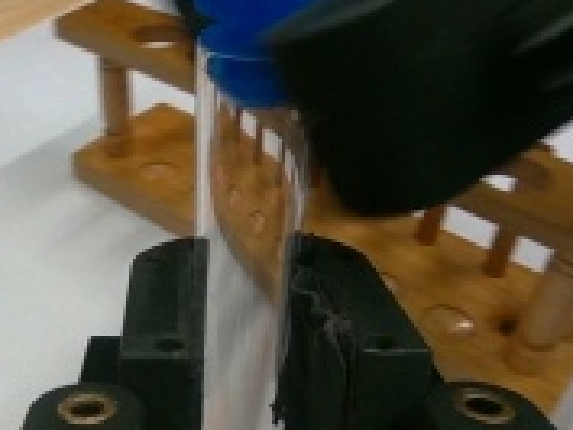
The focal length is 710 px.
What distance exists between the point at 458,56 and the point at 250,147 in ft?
0.067

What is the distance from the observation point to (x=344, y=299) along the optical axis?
86 mm

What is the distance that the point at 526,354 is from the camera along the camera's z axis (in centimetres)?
25.8

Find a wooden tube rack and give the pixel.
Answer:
(496, 234)

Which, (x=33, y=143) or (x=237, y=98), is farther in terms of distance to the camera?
(x=33, y=143)

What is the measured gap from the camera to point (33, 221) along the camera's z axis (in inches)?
12.75

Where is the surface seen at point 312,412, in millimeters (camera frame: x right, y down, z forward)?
(3, 24, 84)

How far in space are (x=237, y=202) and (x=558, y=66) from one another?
37mm

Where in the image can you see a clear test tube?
[237, 373]

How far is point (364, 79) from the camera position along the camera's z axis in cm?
6.6

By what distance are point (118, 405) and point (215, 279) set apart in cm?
1.9

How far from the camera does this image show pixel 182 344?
0.076m

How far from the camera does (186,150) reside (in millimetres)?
353

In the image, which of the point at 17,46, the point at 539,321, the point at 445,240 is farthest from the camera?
the point at 17,46

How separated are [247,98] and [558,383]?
22.9cm

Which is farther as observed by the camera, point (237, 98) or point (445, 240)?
point (445, 240)

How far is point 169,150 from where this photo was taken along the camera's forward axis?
351mm

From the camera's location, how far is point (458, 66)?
0.067 meters

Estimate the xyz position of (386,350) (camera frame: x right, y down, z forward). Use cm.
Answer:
(1.0, 1.4, 7.5)
